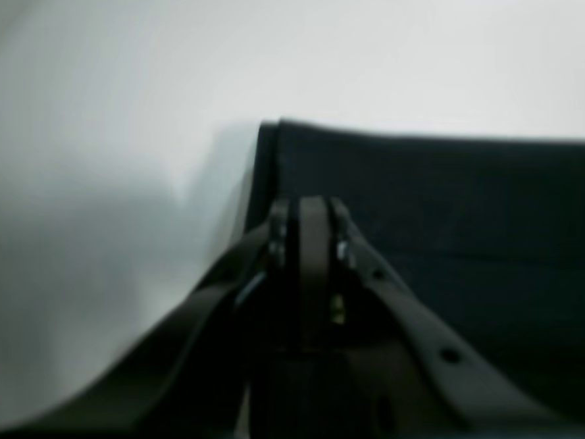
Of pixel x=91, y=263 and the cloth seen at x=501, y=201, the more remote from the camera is pixel x=91, y=263.
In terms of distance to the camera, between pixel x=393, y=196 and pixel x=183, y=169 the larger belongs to pixel x=183, y=169.
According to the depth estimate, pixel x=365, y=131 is 18.7 centimetres from the camera.
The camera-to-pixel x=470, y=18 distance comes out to 19.2 centimetres.
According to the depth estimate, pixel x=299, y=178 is 18.2 centimetres from the camera.
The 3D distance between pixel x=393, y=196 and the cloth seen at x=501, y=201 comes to 5.2 centimetres.
